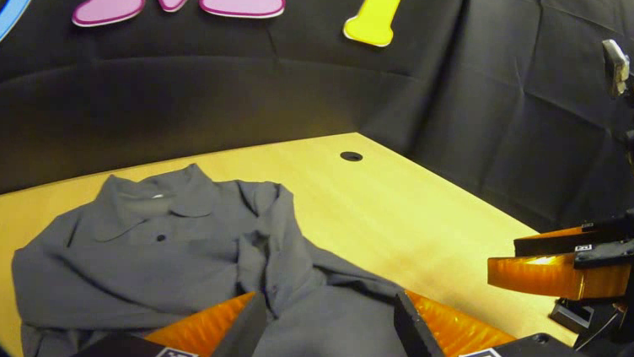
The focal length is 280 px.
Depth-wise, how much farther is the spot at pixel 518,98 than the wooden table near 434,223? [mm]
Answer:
Roughly 77 millimeters.
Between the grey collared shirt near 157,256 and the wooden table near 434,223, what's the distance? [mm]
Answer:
About 427 millimeters apart.
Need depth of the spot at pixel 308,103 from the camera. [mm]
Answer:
Estimated at 584 millimeters.
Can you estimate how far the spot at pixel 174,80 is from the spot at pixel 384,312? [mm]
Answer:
I get 496 millimeters.
